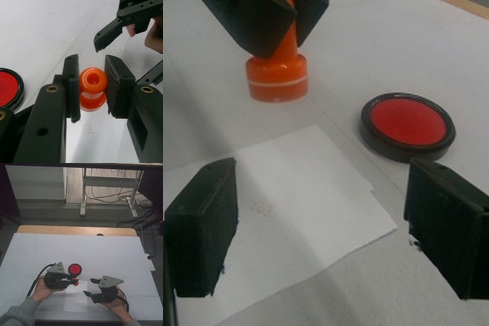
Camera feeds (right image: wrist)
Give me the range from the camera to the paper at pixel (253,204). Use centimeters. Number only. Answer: 17.8
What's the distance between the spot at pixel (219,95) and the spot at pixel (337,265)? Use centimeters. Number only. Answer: 17.4
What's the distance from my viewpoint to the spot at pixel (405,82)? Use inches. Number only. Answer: 11.3
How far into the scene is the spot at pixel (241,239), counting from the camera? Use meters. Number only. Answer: 0.162
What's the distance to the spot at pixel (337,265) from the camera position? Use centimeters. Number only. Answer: 15.8
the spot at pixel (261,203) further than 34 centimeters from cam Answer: No.
